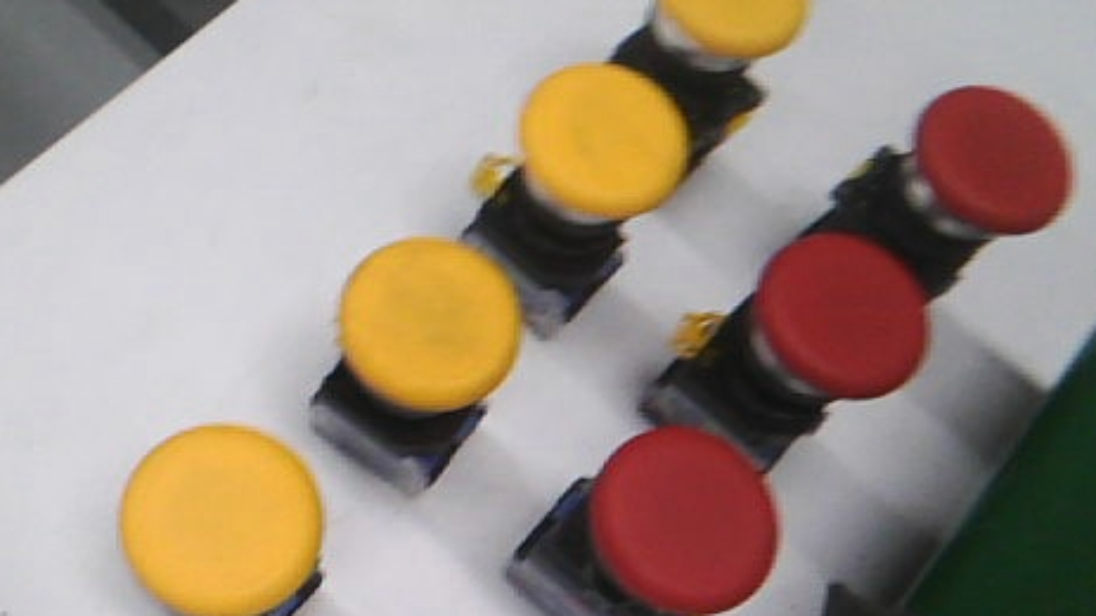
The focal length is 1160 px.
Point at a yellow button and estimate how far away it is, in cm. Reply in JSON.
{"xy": [218, 503], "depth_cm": 21.8}
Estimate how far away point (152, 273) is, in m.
0.31
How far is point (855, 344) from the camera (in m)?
0.25
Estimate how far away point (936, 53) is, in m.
0.37
